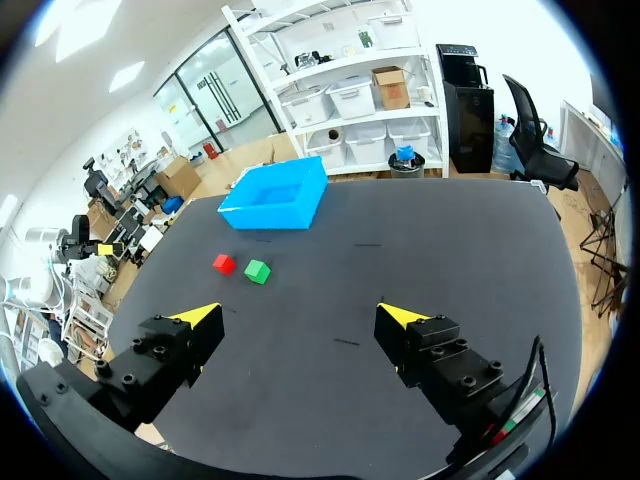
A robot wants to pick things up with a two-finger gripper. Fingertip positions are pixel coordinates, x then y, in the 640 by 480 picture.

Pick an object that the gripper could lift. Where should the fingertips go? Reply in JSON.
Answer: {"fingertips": [[251, 292], [276, 261]]}

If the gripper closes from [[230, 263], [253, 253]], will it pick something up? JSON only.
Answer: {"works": false, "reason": "finger_hits_object"}

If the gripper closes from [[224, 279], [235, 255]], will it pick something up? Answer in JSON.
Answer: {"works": true}

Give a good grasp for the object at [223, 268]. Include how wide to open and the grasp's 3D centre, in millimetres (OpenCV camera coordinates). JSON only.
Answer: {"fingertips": [[216, 270], [237, 261]], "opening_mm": 59, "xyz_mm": [-174, 69, 424]}

